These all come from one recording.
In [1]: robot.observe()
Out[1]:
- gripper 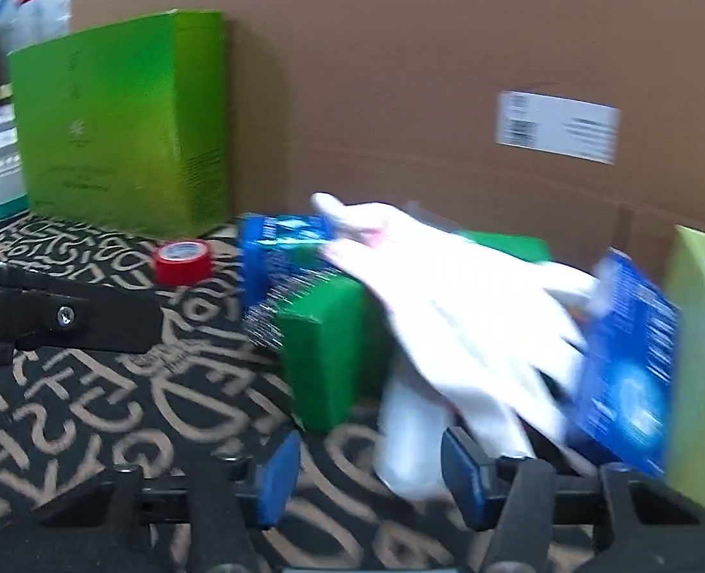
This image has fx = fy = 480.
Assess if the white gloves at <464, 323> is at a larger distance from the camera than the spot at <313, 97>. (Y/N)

N

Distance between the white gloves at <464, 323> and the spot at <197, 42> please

~32.8 centimeters

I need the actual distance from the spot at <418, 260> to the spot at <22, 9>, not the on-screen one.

~85.5 centimeters

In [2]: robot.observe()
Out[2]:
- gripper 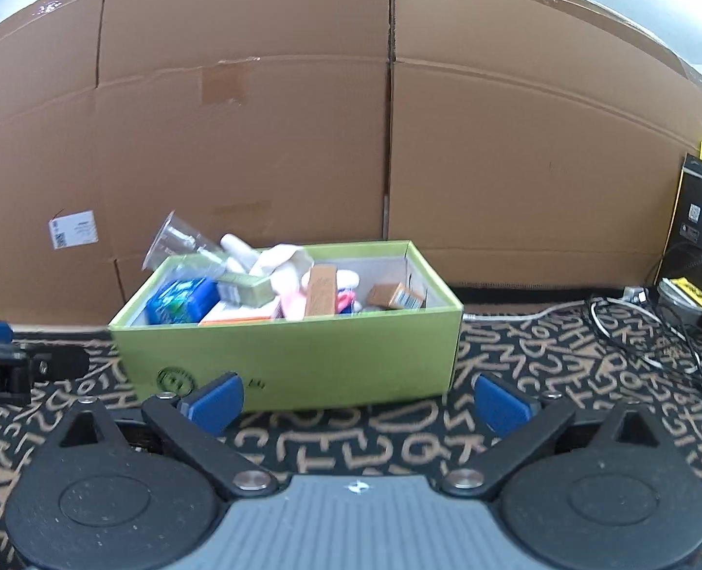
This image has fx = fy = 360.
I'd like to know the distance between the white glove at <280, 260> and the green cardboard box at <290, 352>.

~11.2 centimeters

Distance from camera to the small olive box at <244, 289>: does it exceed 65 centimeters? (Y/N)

N

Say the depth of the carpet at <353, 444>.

~25.4 centimeters

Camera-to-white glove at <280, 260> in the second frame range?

~34.3 centimeters

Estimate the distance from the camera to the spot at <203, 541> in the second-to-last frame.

~6.1 centimeters

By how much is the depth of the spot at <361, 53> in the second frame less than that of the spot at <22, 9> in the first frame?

25.2 centimeters

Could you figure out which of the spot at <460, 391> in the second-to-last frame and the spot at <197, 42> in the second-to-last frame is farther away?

the spot at <197, 42> in the second-to-last frame

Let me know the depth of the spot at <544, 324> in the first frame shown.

~22.6 centimeters

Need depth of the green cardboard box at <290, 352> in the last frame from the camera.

~26.2 centimeters

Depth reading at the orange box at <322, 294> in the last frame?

~29.3 centimeters

